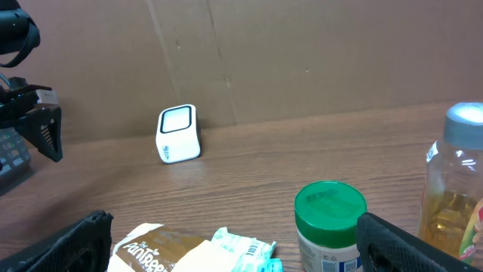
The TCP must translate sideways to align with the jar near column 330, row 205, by 0.08m right.
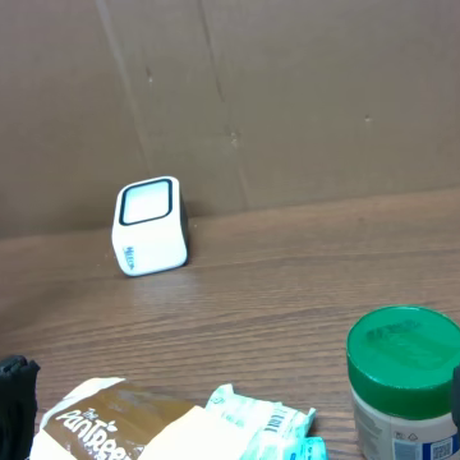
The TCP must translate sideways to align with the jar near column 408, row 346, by 0.08m right.
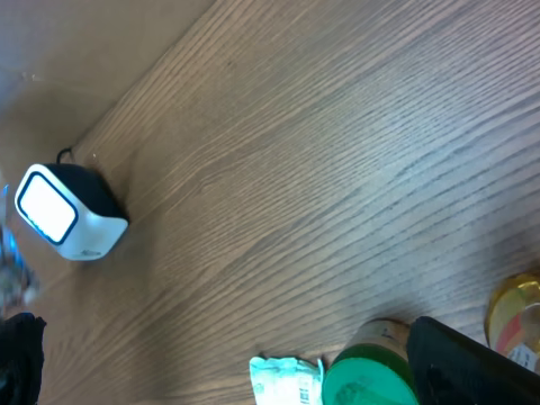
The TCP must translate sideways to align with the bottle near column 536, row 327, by 0.17m right.
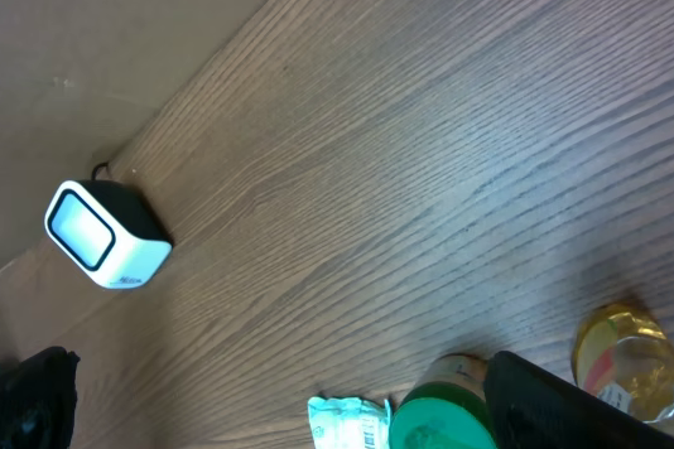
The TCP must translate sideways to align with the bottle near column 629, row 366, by 0.17m right.
